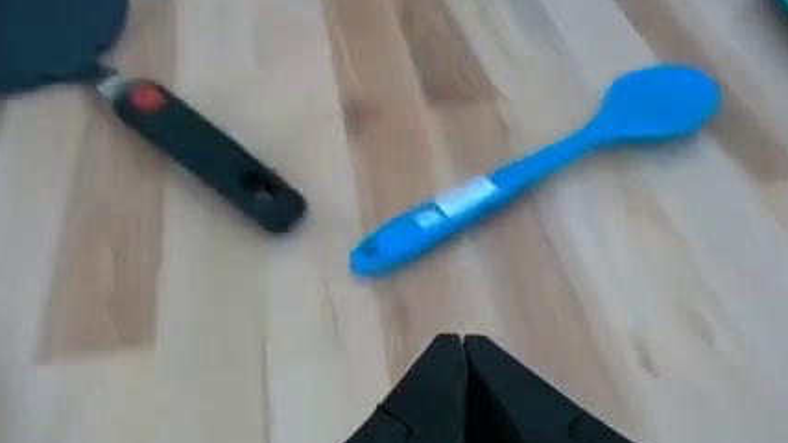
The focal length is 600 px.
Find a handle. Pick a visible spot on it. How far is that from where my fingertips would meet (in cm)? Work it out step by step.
Where the fingertips would meet: at (466, 360), depth ≈ 10.9 cm
Handle: at (157, 115), depth ≈ 27.8 cm
Forward = object depth - fingertip depth = 27.8 - 10.9 = 16.9 cm
Right of the fingertips ≈ -12.7 cm
Down from the fingertips ≈ -8.5 cm
Total distance = √(forward² + right² + down²) = √(16.9² + (-12.7)² + (-8.5)²) = 22.8 cm
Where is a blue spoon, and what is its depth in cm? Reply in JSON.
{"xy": [661, 100], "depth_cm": 28.8}
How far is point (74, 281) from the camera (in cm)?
24.9
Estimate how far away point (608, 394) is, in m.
0.21
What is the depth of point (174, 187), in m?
0.28
